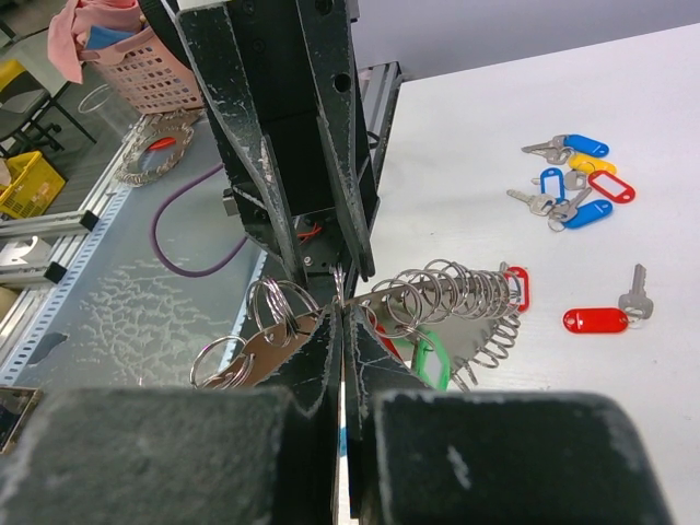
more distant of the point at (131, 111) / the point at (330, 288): point at (131, 111)
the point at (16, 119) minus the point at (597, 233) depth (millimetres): 2263
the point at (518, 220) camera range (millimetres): 445
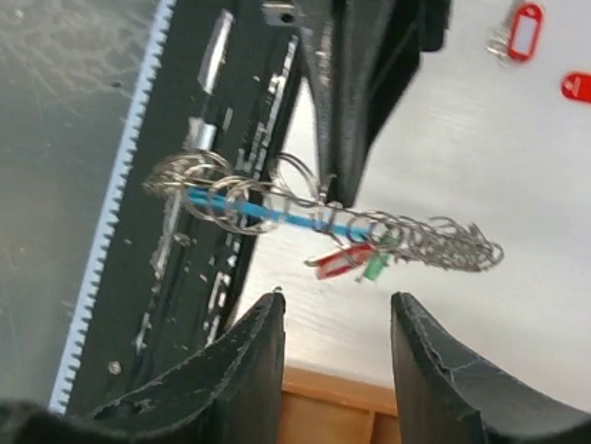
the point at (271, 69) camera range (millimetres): 479
